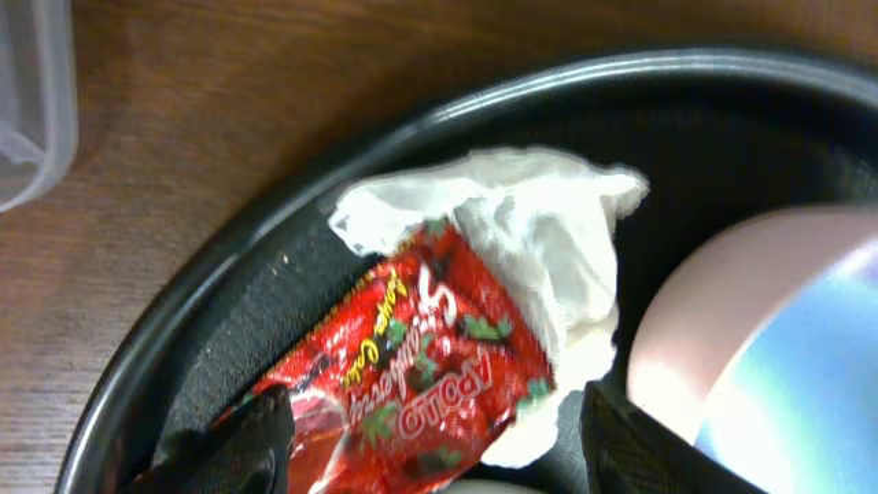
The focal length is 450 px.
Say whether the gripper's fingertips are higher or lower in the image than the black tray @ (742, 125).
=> The gripper's fingertips are lower in the image.
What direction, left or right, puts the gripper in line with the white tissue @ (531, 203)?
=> Confirmed: right.
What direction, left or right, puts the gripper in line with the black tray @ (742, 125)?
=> Confirmed: right.
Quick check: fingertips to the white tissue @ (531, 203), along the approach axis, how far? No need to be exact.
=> 4 cm.
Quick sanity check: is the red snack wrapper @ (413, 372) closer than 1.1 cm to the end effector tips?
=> no
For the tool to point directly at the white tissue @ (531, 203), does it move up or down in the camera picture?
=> Nudge it up.
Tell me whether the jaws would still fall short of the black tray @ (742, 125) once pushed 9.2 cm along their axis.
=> no
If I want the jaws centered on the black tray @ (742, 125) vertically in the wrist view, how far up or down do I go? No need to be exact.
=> 5 cm up relative to the gripper axis.
